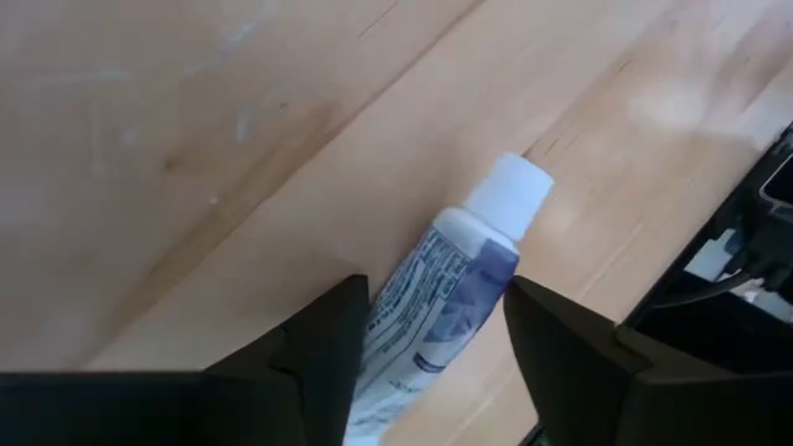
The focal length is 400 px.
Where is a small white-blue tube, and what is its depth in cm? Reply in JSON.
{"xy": [452, 291], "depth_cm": 8.7}
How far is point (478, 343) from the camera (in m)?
0.136
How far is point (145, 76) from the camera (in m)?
0.062
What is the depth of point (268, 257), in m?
0.083
